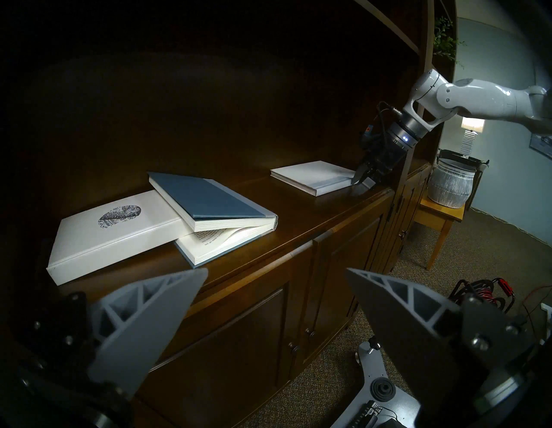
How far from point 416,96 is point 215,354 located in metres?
0.622

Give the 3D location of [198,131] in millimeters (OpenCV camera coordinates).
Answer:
(-174, -189, 459)

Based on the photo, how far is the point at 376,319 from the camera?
3.22 inches

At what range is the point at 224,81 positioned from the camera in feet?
1.473

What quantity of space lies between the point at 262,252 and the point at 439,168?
1.451 metres

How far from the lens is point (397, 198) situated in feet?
2.261

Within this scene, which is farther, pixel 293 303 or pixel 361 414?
pixel 361 414

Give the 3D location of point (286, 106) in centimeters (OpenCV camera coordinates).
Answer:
(3.2, -31.9, 59.8)

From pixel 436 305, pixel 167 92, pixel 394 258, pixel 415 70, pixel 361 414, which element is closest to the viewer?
pixel 436 305

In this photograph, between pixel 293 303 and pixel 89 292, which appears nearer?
pixel 89 292

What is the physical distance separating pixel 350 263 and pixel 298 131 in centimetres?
44.2

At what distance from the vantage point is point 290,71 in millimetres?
557

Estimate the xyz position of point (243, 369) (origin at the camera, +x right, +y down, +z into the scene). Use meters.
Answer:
(-0.066, 0.320, 0.401)

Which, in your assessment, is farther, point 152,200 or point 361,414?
point 361,414

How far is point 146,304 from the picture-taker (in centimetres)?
7.0

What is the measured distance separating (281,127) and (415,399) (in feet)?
3.571

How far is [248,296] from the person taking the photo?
0.308 meters

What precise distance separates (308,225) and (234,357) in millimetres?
282

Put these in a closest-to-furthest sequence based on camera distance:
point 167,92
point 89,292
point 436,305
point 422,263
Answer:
point 436,305
point 89,292
point 167,92
point 422,263

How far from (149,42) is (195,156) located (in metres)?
0.248

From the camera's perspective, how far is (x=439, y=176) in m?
1.225

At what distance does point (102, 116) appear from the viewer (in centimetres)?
32.0

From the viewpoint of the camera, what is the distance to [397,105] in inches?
22.19
